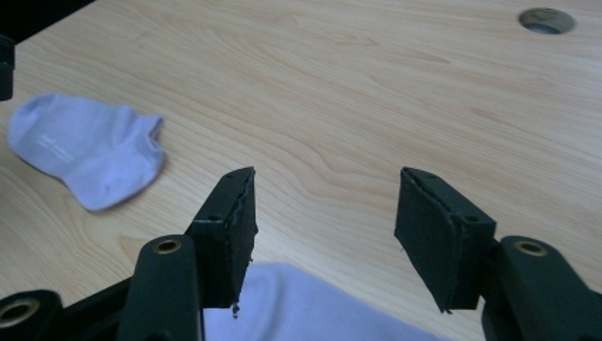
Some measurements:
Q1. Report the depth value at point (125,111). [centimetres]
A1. 27.4 cm

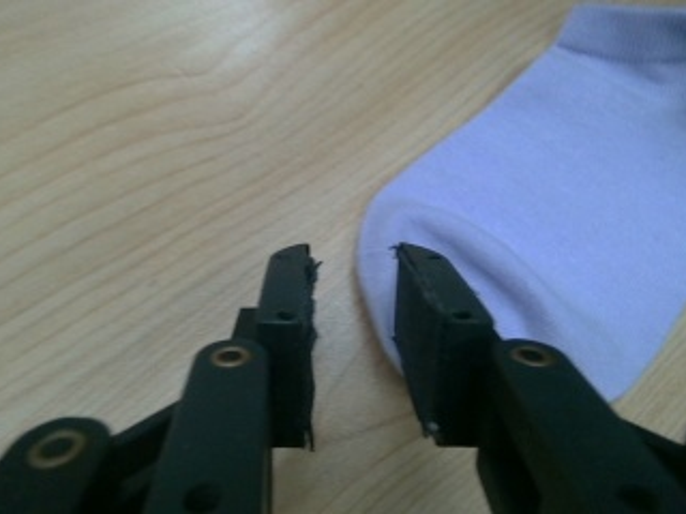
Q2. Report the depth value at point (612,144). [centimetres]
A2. 15.9 cm

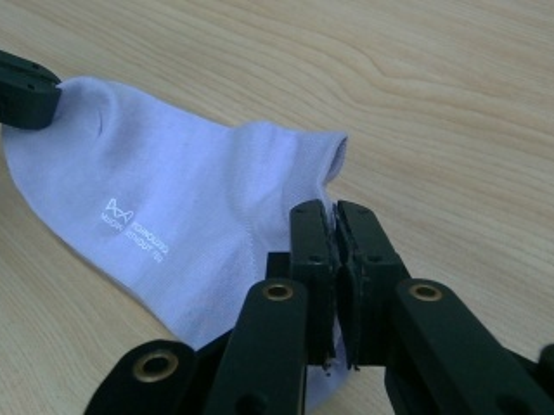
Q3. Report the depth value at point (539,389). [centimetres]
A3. 4.6 cm

